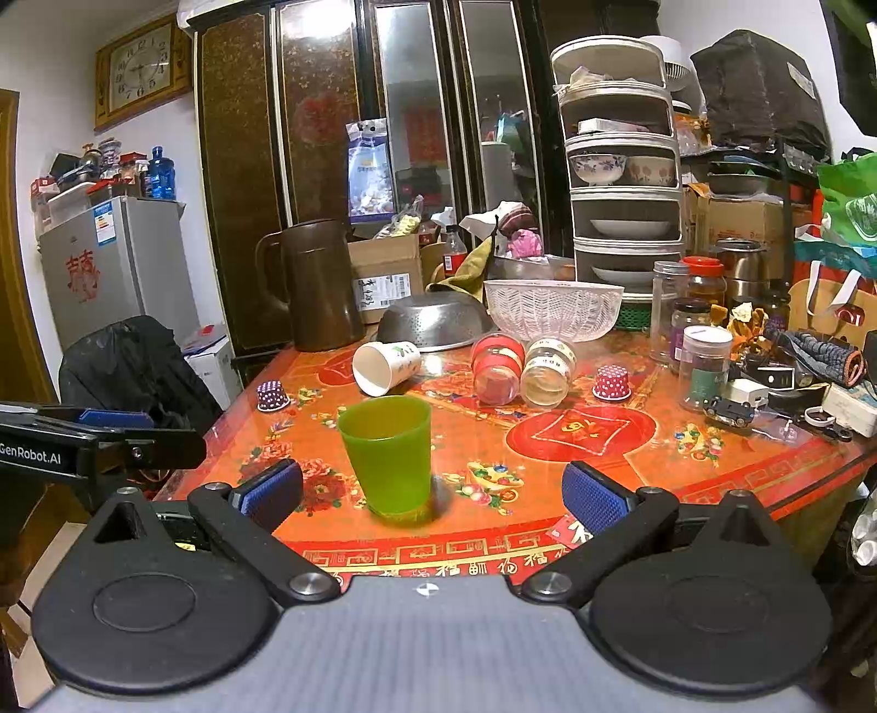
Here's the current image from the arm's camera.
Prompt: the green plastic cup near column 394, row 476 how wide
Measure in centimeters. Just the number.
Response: 6.1

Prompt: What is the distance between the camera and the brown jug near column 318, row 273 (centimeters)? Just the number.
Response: 74.6

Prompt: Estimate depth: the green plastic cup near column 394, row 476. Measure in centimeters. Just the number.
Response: 29.4

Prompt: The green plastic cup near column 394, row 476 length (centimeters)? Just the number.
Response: 9.8

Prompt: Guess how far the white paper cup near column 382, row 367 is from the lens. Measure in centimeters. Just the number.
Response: 52.3

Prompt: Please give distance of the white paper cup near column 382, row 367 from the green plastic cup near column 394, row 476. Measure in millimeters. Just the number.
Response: 246

